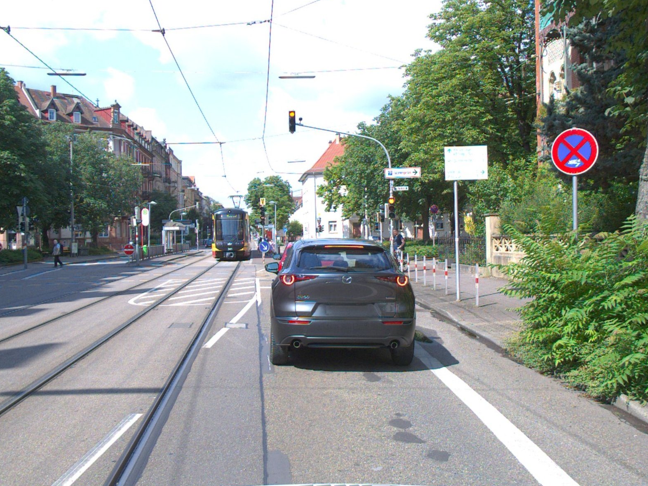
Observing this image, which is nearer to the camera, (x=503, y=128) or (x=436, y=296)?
(x=436, y=296)

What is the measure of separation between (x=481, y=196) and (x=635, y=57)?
53.8 feet

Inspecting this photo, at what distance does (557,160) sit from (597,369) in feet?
9.51

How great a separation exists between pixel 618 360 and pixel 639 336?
537 millimetres

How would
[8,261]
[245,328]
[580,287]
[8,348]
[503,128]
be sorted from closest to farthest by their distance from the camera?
[580,287] < [8,348] < [245,328] < [503,128] < [8,261]

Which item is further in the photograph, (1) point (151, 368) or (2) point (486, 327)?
(2) point (486, 327)

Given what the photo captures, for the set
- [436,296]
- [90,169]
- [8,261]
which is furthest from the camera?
[90,169]

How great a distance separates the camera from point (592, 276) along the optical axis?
7.66 metres

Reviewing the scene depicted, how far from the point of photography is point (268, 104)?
67.2 ft

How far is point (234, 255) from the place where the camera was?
4425cm

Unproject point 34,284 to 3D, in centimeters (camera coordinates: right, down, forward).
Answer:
(-1128, 155, 2578)

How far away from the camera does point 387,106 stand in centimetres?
4666

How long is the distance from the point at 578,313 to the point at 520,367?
1.25m

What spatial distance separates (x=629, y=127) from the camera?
7994 millimetres

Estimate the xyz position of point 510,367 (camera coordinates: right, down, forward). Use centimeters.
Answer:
(236, 150, 845)

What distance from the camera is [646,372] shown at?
6.30 m

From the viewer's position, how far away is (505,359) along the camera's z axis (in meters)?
9.12

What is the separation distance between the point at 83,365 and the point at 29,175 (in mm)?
43090

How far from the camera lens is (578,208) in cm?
1768

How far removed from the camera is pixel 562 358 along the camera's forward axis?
761 cm

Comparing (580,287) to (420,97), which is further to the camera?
(420,97)

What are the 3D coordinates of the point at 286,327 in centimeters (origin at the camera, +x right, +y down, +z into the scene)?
(-44, 93, 772)

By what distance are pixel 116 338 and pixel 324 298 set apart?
14.4ft
